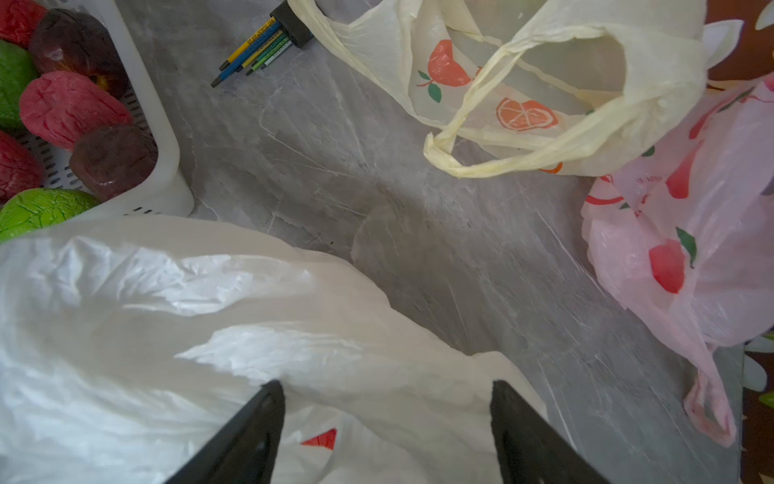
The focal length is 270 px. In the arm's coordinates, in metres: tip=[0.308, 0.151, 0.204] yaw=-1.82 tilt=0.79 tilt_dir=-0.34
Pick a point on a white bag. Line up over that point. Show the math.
White bag: pixel (641, 44)
Spot straight below the gripper: (367, 358)
Error right in the image ≈ 0.146 m
Error up in the image ≈ 0.169 m
Image right, in the arm's axes = (cos(yaw), sin(yaw)) = (cos(-1.82), sin(-1.82)) = (-0.247, -0.969)
Image up, in the arm's axes = (-sin(yaw), cos(yaw)) = (0.969, -0.247)
Move = error right × image right + error up × image up = 0.146 × (-0.247, -0.969) + 0.169 × (0.969, -0.247) = (0.128, -0.183) m
Target = tip + move = (0.308, 0.151) + (0.128, -0.183) = (0.436, -0.032) m
Length of the move = √(0.128² + (-0.183)²) = 0.223 m
Lined up to begin with (within 0.02 m)? 0.223 ≥ 0.02, so no
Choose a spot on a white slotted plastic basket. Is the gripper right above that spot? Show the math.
White slotted plastic basket: pixel (151, 190)
Spot straight below the gripper: (367, 358)
Error right in the image ≈ -0.162 m
Error up in the image ≈ 0.109 m
Image right, in the arm's axes = (cos(yaw), sin(yaw)) = (cos(-1.82), sin(-1.82)) = (-0.247, -0.969)
Image up, in the arm's axes = (-sin(yaw), cos(yaw)) = (0.969, -0.247)
Move = error right × image right + error up × image up = -0.162 × (-0.247, -0.969) + 0.109 × (0.969, -0.247) = (0.146, 0.130) m
Target = tip + move = (0.308, 0.151) + (0.146, 0.130) = (0.454, 0.281) m
Length of the move = √(0.146² + 0.130²) = 0.195 m
Lined up (within 0.02 m)? 0.195 ≥ 0.02, so no
